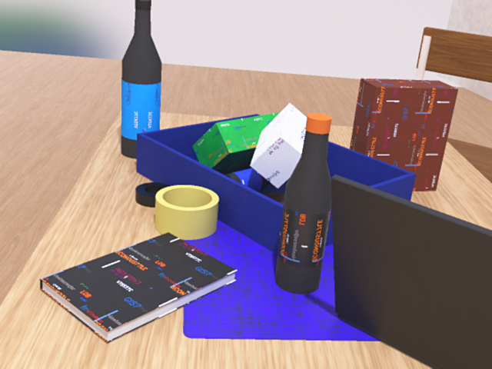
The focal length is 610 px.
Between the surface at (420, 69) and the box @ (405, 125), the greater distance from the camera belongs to the surface at (420, 69).
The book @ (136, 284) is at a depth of 29.5 inches.
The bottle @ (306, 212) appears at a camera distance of 29.3 inches.
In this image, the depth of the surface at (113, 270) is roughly 30.4 inches.
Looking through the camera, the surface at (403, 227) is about 23.4 inches away.
